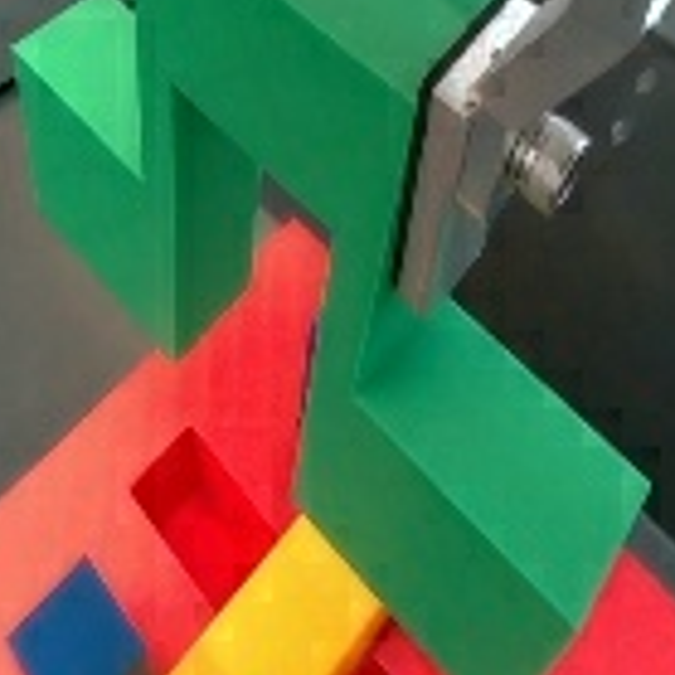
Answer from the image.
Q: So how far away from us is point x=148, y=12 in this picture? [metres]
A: about 0.140 m
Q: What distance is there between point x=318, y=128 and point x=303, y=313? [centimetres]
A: about 23.3 cm
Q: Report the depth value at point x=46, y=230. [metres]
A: about 0.425 m
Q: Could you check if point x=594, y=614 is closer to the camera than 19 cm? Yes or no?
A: no
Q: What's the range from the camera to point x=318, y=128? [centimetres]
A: about 12.2 cm
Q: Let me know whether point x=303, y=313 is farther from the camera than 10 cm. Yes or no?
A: yes
